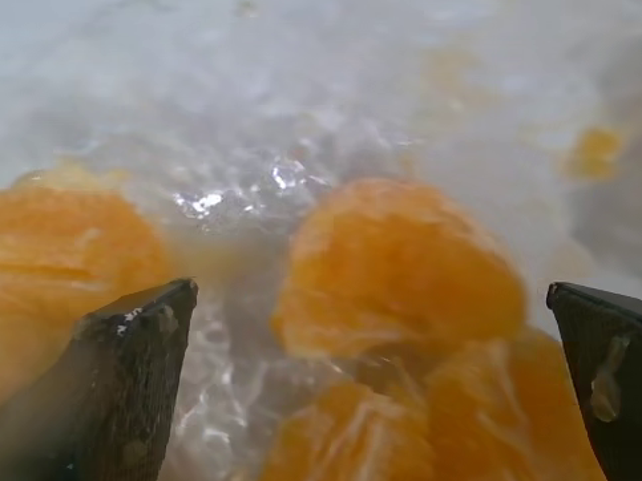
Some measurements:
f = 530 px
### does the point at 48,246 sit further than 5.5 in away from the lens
no

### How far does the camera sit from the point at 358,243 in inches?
3.9

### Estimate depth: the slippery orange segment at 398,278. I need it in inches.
3.8

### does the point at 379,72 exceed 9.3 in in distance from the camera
no

